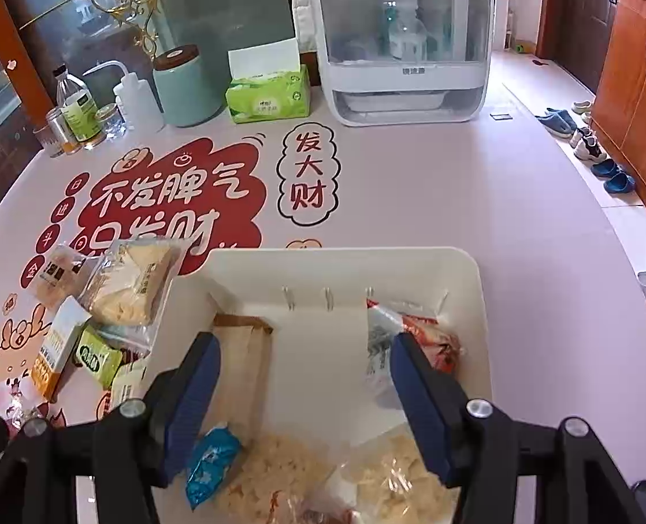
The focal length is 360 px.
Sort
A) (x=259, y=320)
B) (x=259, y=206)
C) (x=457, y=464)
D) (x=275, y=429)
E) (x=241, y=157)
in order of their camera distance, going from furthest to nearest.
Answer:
(x=241, y=157)
(x=259, y=206)
(x=259, y=320)
(x=275, y=429)
(x=457, y=464)

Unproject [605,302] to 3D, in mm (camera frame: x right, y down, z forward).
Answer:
(318, 49, 301)

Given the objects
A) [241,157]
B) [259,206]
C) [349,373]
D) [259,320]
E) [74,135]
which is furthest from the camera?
[74,135]

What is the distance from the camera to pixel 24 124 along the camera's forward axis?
3.904 feet

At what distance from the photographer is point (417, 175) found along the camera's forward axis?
43.9 centimetres

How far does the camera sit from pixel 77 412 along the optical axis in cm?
28.9

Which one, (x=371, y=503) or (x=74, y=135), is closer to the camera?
(x=371, y=503)

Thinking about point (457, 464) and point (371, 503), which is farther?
point (371, 503)

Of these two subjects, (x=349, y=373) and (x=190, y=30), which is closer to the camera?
(x=349, y=373)

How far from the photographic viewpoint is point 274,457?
0.783 feet

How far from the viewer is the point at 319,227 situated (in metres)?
0.404

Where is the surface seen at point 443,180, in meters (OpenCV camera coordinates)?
(0.157, -0.104, 0.430)

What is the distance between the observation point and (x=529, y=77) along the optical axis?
2.008 m

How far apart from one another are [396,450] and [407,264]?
14.6 centimetres

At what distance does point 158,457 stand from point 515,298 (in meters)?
0.349

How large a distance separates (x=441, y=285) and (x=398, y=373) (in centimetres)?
19.7

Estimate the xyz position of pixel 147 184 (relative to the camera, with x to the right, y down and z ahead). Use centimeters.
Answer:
(-27.5, -12.1, 49.7)

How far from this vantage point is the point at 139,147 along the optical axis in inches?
22.38

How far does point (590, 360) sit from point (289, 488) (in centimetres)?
30.4

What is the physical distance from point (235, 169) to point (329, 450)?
1.282 ft

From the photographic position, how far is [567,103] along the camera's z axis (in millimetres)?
1779

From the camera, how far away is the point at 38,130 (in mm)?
563

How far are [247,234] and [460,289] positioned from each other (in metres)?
0.250
